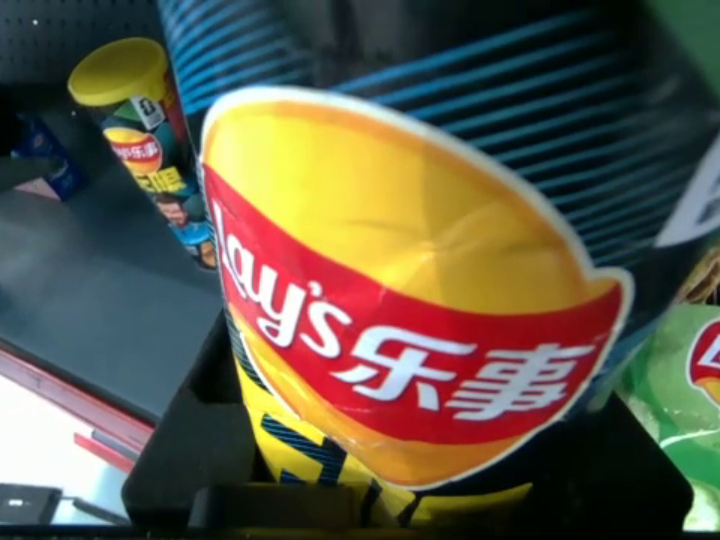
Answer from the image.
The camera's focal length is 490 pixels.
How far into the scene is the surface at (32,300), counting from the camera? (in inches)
Around 18.9 in
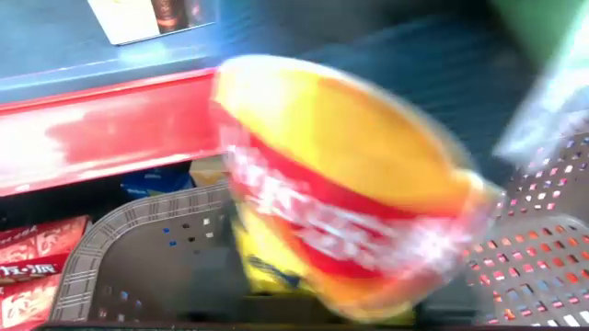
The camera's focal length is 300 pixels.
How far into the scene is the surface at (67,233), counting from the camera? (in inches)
Around 16.8 in
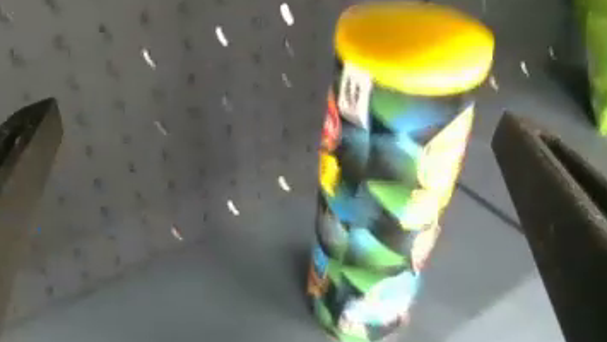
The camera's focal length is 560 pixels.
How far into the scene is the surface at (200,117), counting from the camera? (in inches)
Around 13.8 in
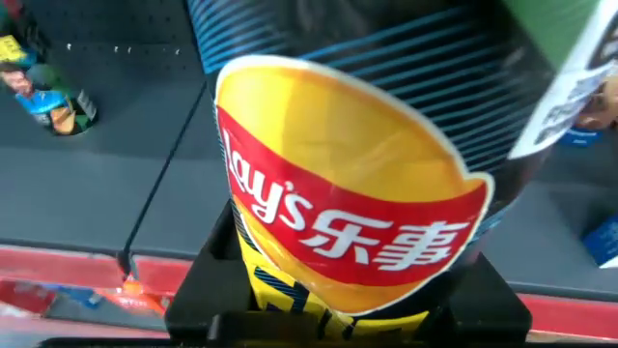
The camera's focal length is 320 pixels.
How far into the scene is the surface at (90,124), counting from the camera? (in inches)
Around 15.9 in
